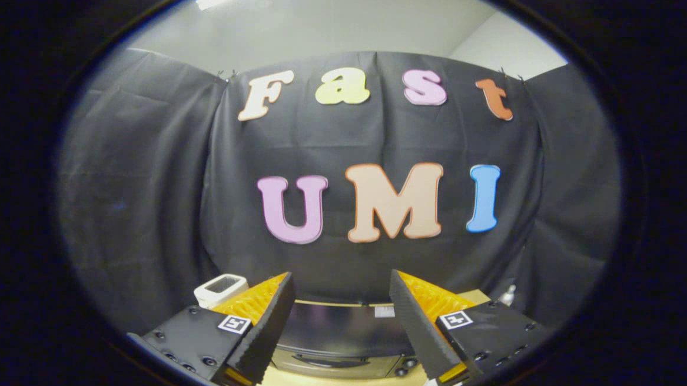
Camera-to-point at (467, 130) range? Estimated at 633 millimetres.
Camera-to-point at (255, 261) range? Estimated at 740 millimetres.
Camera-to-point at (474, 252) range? Estimated at 638 millimetres.
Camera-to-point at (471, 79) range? Estimated at 613 millimetres.
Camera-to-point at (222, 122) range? Estimated at 750 millimetres.
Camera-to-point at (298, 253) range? Estimated at 717 millimetres.
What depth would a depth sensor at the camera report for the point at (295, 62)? About 721 millimetres from the camera.
